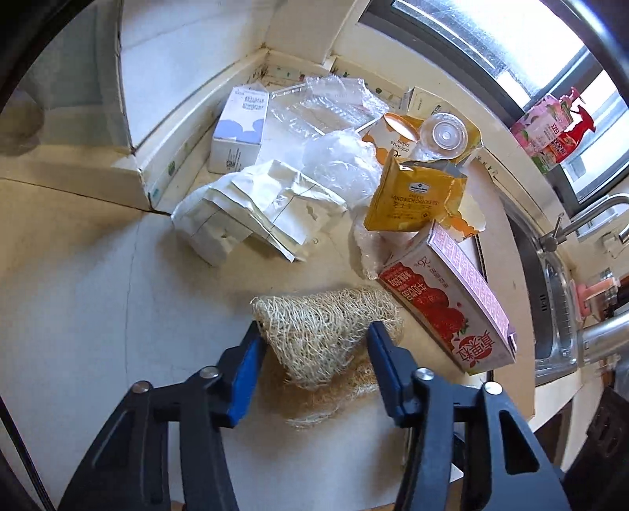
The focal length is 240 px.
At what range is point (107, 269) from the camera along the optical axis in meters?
0.112

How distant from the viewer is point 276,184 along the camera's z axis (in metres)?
0.134

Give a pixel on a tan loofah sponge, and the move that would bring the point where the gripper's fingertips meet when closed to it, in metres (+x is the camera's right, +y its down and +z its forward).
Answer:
(322,334), offset (0.005, -0.003, -0.022)

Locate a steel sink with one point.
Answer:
(550, 299)

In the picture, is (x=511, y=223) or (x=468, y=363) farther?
(x=511, y=223)

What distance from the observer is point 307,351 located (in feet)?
0.338

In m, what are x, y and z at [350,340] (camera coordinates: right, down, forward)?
(0.018, 0.036, 0.112)

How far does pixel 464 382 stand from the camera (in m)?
0.175

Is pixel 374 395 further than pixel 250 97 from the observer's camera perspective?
No

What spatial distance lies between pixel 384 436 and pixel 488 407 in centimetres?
10.9

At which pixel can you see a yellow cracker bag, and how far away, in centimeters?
(413, 197), 14.4 centimeters

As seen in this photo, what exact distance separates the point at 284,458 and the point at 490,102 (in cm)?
72.3

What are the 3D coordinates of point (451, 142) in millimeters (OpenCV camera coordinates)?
(144, -129, 199)

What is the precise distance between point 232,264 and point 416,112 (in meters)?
0.304

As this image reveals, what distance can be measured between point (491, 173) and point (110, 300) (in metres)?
0.666

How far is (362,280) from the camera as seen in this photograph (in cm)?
17.5

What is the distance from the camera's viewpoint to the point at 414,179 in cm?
13.5

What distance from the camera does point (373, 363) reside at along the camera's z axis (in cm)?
10.2

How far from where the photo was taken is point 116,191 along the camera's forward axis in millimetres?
116

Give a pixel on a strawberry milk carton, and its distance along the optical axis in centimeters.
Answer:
[448,307], 15.2 centimeters

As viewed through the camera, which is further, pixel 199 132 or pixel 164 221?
pixel 199 132
